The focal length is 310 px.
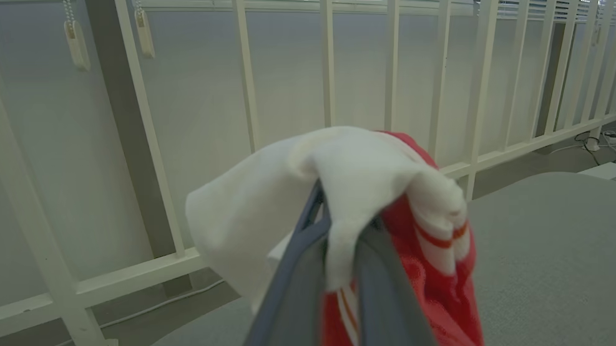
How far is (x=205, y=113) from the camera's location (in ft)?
2.33

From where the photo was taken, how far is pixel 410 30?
2.733 feet

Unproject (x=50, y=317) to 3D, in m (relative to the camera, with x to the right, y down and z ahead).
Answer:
(-0.458, 0.257, 0.565)

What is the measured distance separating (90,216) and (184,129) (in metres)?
0.28

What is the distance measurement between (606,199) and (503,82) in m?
0.70

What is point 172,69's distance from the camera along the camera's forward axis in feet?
2.12

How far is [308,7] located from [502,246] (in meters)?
0.61

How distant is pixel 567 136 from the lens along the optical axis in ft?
4.61

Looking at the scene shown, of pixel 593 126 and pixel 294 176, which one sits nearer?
pixel 294 176

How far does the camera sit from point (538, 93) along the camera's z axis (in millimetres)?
1212

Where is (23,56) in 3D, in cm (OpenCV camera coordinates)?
(-50.8, -20.8, 54.8)

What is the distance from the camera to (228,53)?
0.68 m

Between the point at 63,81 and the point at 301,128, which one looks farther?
the point at 301,128

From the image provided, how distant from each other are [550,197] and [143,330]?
88.9 cm

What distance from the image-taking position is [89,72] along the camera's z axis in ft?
2.00

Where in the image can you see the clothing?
(366,179)

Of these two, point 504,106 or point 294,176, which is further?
point 504,106

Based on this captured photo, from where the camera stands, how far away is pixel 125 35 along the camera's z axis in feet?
1.63

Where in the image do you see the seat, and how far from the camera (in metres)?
(585, 260), 0.402 metres
